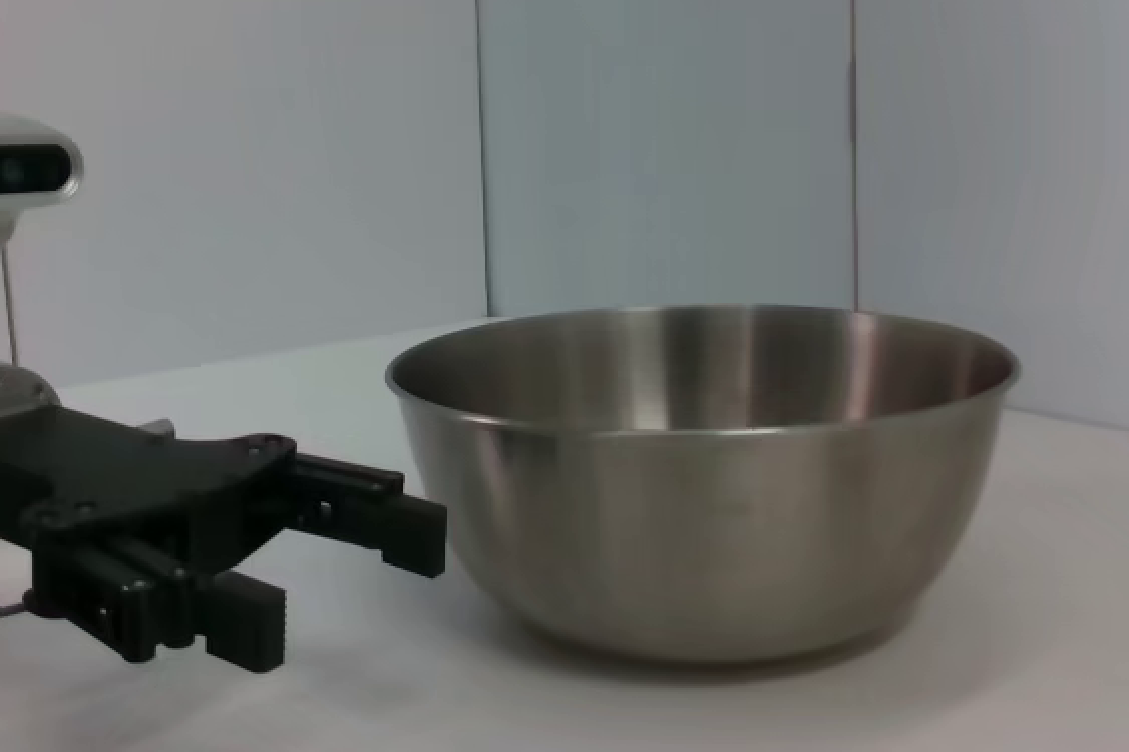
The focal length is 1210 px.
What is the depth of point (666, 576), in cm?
36.9
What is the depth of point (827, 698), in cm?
37.5
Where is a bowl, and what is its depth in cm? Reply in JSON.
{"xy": [670, 482], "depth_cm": 35.6}
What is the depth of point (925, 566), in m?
0.39
